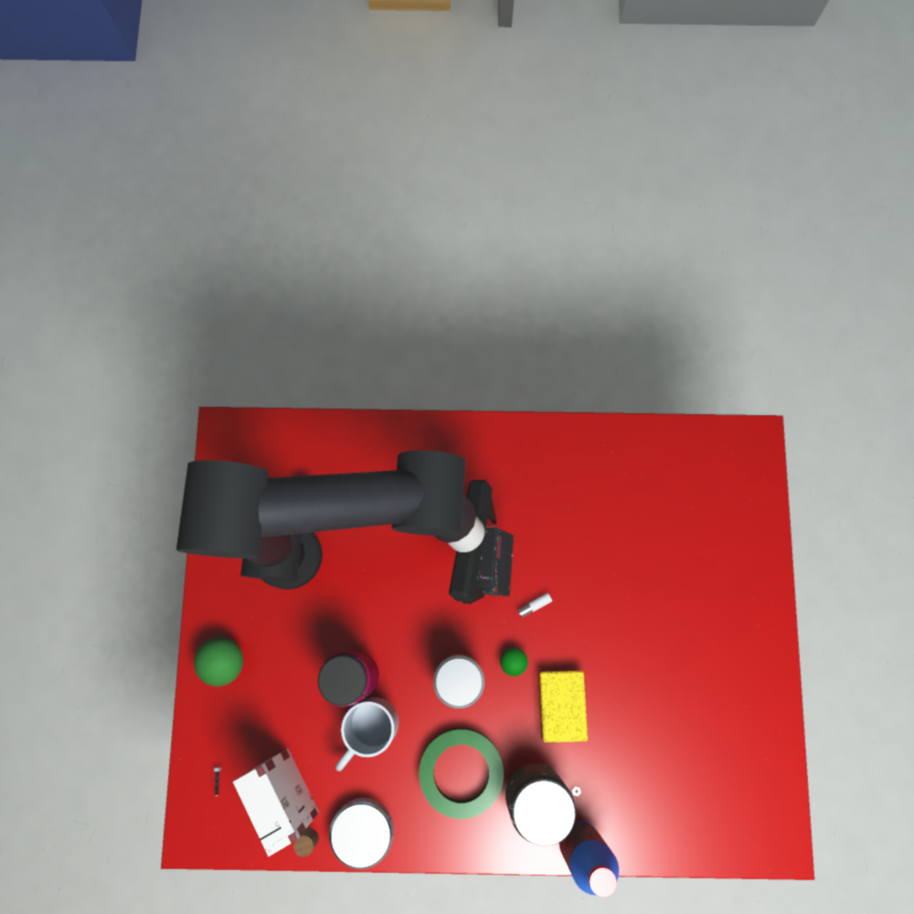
Q1. I'd like to know the width of the can at pixel (361, 834). No need to be exact.
A1. Roughly 9 cm.

Q2. What's the as-the-crow-flies distance from the can at pixel (361, 834) to the box at pixel (495, 562)? No need to be exact.
A2. Roughly 42 cm.

Q3. What's the distance to the battery from the camera position? No need to be exact.
A3. Roughly 121 cm.

